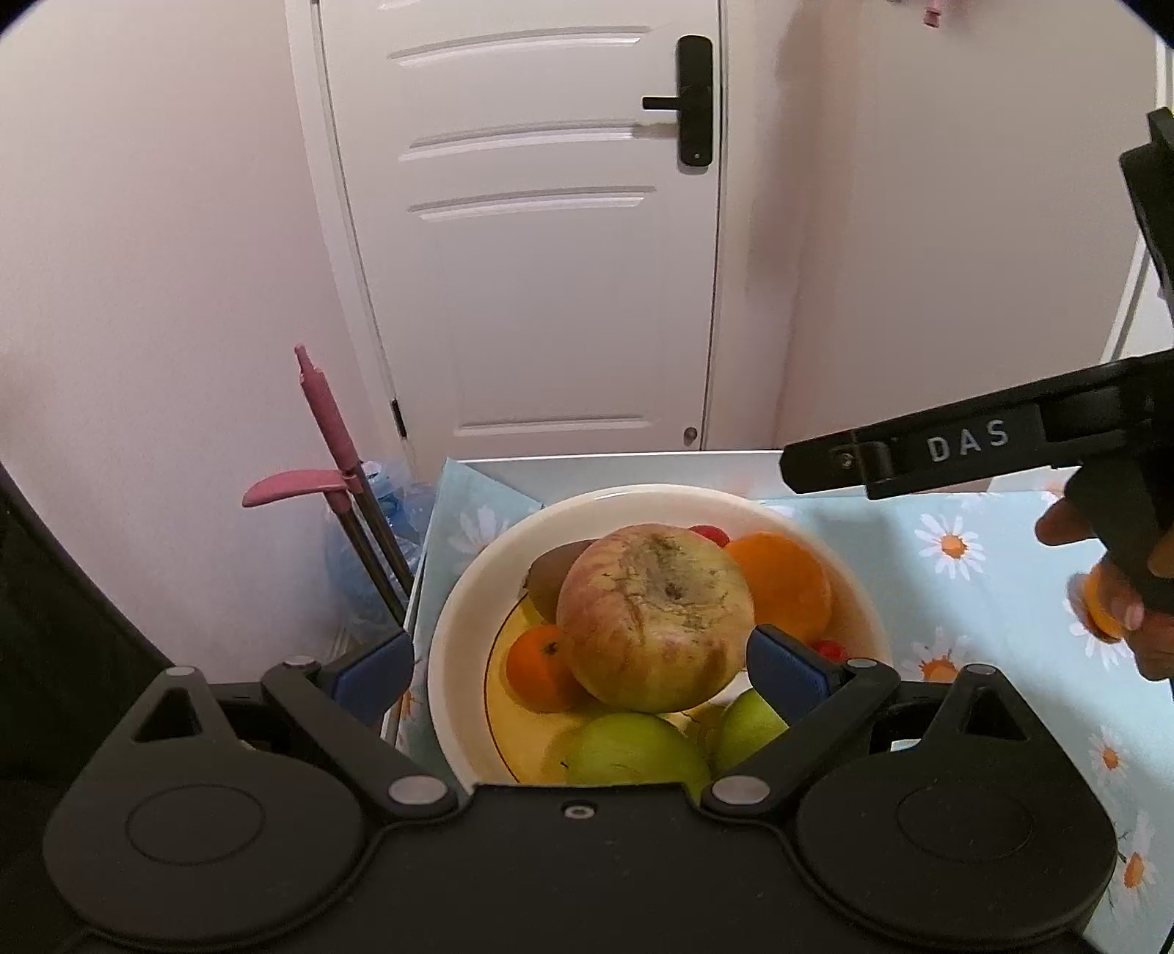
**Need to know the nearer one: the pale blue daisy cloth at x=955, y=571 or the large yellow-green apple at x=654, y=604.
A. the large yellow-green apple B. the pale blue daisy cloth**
A

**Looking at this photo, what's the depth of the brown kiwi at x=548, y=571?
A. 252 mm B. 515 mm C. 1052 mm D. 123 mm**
A

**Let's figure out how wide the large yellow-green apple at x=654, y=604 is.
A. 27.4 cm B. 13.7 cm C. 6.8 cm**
C

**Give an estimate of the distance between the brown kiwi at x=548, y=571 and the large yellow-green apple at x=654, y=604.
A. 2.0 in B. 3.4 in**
B

